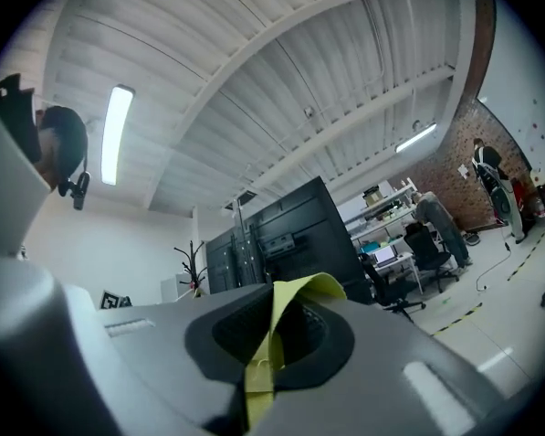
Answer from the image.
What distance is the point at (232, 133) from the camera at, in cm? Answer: Approx. 153.7 cm.
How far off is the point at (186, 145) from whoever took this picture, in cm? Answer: Approx. 146.6 cm.
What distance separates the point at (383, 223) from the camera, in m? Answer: Approx. 2.313 m.
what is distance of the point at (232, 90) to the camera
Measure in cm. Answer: Approx. 105.8 cm.
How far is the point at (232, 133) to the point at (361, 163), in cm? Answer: Approx. 283.7 cm.
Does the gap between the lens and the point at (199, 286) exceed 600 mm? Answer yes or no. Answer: Yes.
